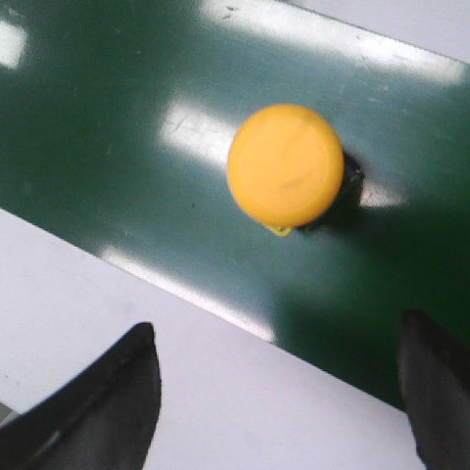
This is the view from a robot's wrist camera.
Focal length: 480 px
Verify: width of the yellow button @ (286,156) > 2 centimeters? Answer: yes
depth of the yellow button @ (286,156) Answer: It's about 14.1 centimeters away.
